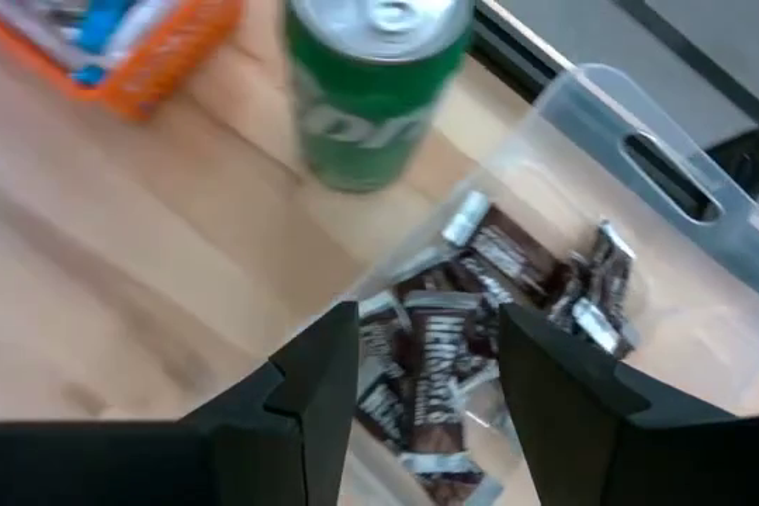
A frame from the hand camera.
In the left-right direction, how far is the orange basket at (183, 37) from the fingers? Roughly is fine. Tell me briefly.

Roughly 11 cm left.

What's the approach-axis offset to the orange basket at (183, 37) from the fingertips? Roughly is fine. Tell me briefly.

About 14 cm.

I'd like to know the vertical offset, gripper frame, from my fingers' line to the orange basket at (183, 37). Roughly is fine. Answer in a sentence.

Move 7 cm up.

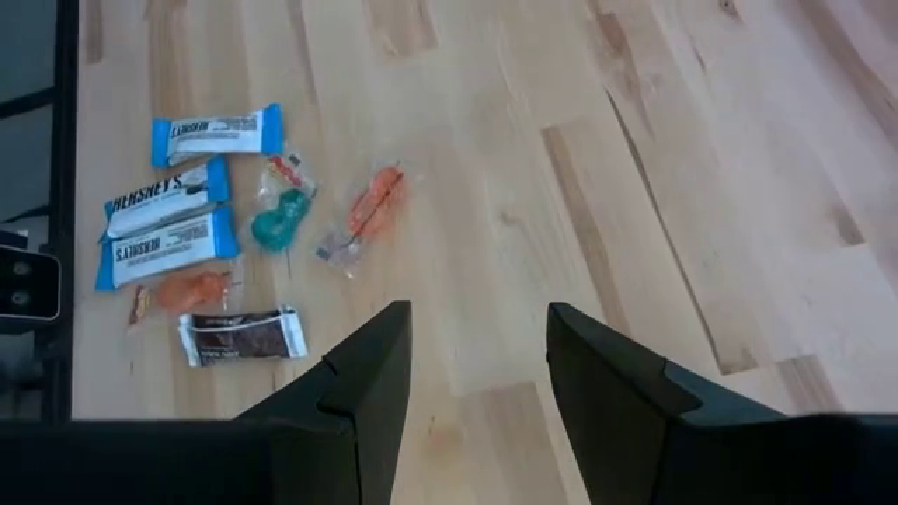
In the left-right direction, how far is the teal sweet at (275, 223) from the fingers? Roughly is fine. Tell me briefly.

Roughly 11 cm left.

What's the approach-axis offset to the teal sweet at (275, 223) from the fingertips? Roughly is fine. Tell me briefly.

About 17 cm.

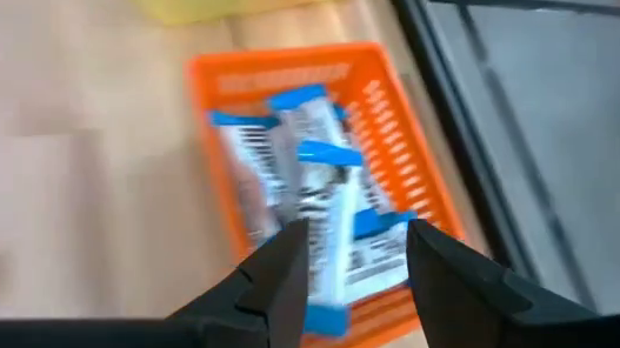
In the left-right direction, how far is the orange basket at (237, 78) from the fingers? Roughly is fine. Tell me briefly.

Roughly 6 cm left.

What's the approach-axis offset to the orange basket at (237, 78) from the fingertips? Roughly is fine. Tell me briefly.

About 11 cm.

